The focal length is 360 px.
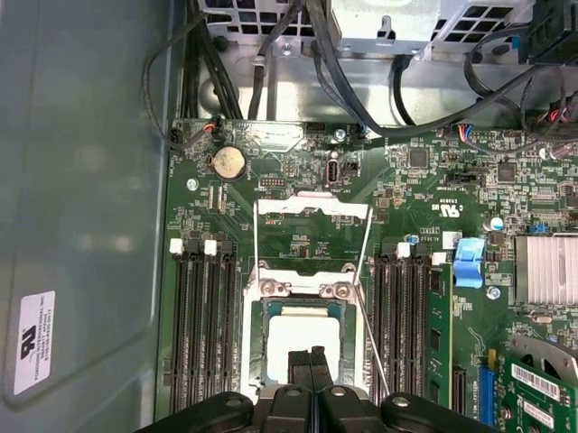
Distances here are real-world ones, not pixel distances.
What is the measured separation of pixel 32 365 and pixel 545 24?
26.2cm

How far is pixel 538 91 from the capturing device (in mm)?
239

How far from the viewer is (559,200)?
0.23m

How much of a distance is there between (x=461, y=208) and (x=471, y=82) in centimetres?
8.0

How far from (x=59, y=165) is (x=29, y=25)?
1.74 inches

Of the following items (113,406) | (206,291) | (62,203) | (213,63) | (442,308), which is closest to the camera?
(62,203)

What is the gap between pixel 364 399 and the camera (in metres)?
0.10

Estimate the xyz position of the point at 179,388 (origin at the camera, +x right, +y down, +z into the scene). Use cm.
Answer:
(-6.6, 10.3, 21.8)

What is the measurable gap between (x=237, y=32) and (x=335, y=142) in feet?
0.33

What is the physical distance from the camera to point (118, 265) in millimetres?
174

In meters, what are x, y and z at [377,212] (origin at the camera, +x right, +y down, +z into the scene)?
(0.058, -0.005, 0.230)

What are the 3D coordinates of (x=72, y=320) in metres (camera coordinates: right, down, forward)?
(-0.082, 0.039, 0.136)

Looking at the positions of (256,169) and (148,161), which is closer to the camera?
(148,161)

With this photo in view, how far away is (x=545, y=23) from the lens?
0.17m

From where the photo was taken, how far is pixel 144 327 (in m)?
0.21

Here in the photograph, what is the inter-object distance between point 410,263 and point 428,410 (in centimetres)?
12.9

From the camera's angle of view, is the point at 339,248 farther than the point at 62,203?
Yes

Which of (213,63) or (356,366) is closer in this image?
(356,366)

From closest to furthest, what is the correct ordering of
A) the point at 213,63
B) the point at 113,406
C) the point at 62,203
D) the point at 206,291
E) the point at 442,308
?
the point at 62,203 → the point at 113,406 → the point at 442,308 → the point at 206,291 → the point at 213,63

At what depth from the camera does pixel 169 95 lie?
0.23 meters

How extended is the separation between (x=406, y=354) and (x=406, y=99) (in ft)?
0.56

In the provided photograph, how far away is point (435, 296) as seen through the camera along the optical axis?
0.688 ft

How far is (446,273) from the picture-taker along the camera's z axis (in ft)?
0.65
